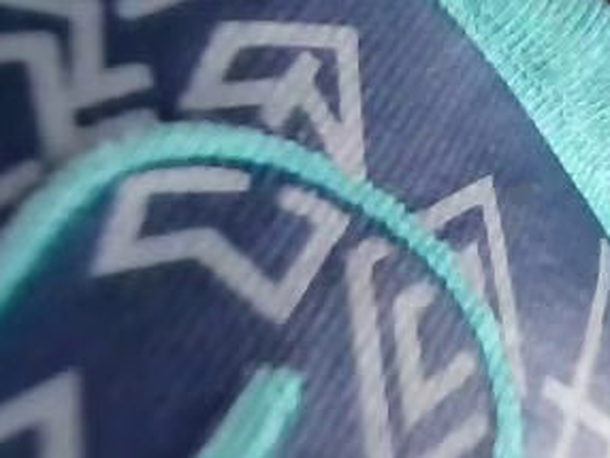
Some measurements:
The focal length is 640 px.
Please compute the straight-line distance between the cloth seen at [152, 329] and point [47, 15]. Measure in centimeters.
The distance is about 2.3 centimeters.
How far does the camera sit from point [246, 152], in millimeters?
Somewhere near 48 millimeters.
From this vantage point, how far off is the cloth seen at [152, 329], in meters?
Roughly 0.045 meters.
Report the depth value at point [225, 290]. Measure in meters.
Point [225, 290] sits about 0.046 meters away.
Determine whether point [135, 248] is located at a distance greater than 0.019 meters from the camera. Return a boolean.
true
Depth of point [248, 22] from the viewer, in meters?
0.050 meters or so.
